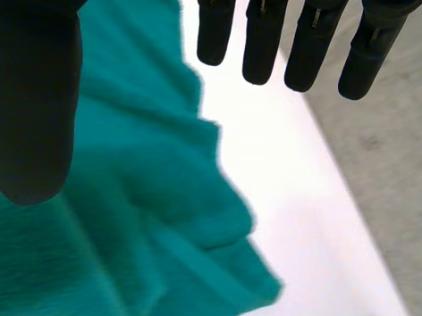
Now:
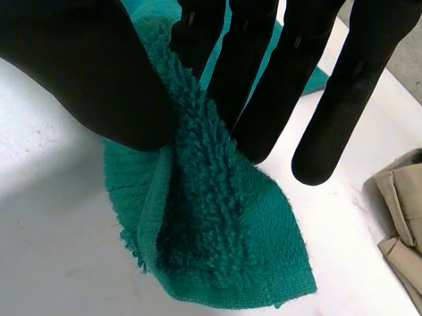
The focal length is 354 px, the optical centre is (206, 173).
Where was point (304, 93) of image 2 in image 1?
hidden
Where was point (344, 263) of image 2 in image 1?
out of view
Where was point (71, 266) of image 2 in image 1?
out of view
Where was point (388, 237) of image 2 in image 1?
out of view
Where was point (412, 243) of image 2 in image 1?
out of view
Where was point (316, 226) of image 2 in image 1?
out of view
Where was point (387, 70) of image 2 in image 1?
[367, 230]
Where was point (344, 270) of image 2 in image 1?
out of view
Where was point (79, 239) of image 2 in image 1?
out of view
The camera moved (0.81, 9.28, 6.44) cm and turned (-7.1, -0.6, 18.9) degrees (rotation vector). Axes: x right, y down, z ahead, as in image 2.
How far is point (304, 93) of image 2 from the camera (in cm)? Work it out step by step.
Match in image 1: hidden, so can't triangulate
Depth by eye ≈ 33.1 cm
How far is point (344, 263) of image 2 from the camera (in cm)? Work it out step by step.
Match in image 1: out of view, so can't triangulate
Depth by eye ≈ 23.4 cm
